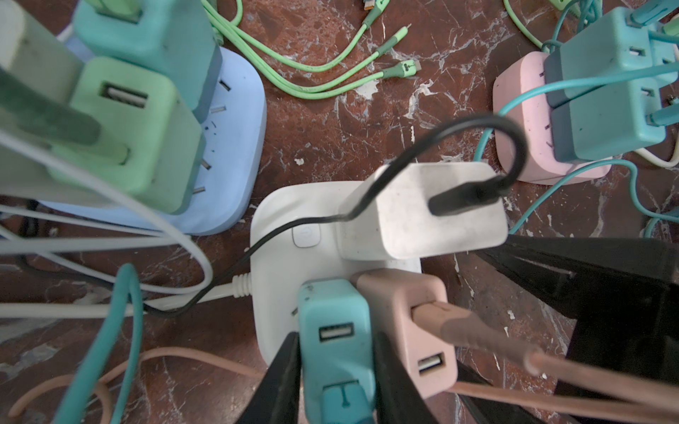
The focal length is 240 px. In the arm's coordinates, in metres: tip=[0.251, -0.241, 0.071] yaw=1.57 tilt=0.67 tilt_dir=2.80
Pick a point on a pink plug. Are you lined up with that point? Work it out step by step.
Pink plug: pixel (404, 316)
Where the gripper would land if it went straight down: (336, 348)
Offset right in the picture ≈ 0.022 m
Offset up in the picture ≈ 0.013 m
Picture right, in the arm's axes = (cos(yaw), sin(yaw)) = (cos(1.57), sin(1.57)) = (0.001, 1.000)
Picture up, in the arm's axes = (-sin(yaw), cos(yaw)) = (-1.000, 0.001)
Move = offset right × picture right + offset up × picture up = 0.022 × (0.001, 1.000) + 0.013 × (-1.000, 0.001) = (-0.013, 0.022) m
Goal = tip + move = (0.251, -0.241) + (-0.013, 0.022) = (0.238, -0.219) m
Distance to move = √((-0.013)² + 0.022²) = 0.026 m
Lined up (within 0.02 m)? 0.026 ≥ 0.02, so no
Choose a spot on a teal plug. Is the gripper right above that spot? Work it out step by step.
Teal plug: pixel (335, 311)
Where the gripper would land if it went straight down: (336, 348)
Offset right in the picture ≈ -0.003 m
Offset up in the picture ≈ 0.016 m
Picture right, in the arm's axes = (cos(yaw), sin(yaw)) = (cos(1.57), sin(1.57)) = (0.001, 1.000)
Picture up, in the arm's axes = (-sin(yaw), cos(yaw)) = (-1.000, 0.001)
Move = offset right × picture right + offset up × picture up = -0.003 × (0.001, 1.000) + 0.016 × (-1.000, 0.001) = (-0.016, -0.003) m
Goal = tip + move = (0.251, -0.241) + (-0.016, -0.003) = (0.235, -0.244) m
Distance to move = √((-0.016)² + (-0.003)²) = 0.016 m
Lined up (within 0.02 m)? 0.016 < 0.02, so yes
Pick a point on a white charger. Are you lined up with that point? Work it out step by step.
White charger: pixel (422, 213)
Where the gripper would land if it went straight down: (336, 348)
Offset right in the picture ≈ 0.025 m
Offset up in the picture ≈ 0.048 m
Picture right, in the arm's axes = (cos(yaw), sin(yaw)) = (cos(1.57), sin(1.57)) = (0.001, 1.000)
Picture up, in the arm's axes = (-sin(yaw), cos(yaw)) = (-1.000, 0.001)
Move = offset right × picture right + offset up × picture up = 0.025 × (0.001, 1.000) + 0.048 × (-1.000, 0.001) = (-0.048, 0.025) m
Goal = tip + move = (0.251, -0.241) + (-0.048, 0.025) = (0.203, -0.216) m
Distance to move = √((-0.048)² + 0.025²) = 0.054 m
Lined up (within 0.02 m)? 0.054 ≥ 0.02, so no
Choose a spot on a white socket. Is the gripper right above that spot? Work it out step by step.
White socket: pixel (283, 265)
Where the gripper would land if it went straight down: (336, 348)
Offset right in the picture ≈ -0.019 m
Offset up in the picture ≈ 0.029 m
Picture right, in the arm's axes = (cos(yaw), sin(yaw)) = (cos(1.57), sin(1.57)) = (0.001, 1.000)
Picture up, in the arm's axes = (-sin(yaw), cos(yaw)) = (-1.000, 0.001)
Move = offset right × picture right + offset up × picture up = -0.019 × (0.001, 1.000) + 0.029 × (-1.000, 0.001) = (-0.029, -0.019) m
Goal = tip + move = (0.251, -0.241) + (-0.029, -0.019) = (0.222, -0.260) m
Distance to move = √((-0.029)² + (-0.019)²) = 0.035 m
Lined up (within 0.02 m)? 0.035 ≥ 0.02, so no
